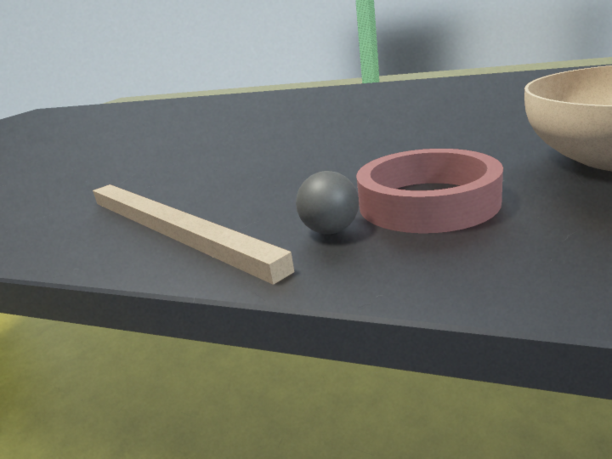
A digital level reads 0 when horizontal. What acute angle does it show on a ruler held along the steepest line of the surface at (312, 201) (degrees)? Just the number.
66
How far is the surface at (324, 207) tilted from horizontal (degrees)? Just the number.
77
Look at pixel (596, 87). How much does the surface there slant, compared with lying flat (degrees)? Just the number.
76
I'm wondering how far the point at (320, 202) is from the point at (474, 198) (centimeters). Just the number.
9.2
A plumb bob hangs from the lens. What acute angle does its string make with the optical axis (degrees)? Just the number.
65
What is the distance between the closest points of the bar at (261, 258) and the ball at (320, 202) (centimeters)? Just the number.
3.0
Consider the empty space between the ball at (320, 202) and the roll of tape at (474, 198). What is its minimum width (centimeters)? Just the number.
0.7
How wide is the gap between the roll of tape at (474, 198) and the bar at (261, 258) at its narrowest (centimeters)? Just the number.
7.1
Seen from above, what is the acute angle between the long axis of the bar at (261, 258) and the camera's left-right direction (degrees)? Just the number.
46
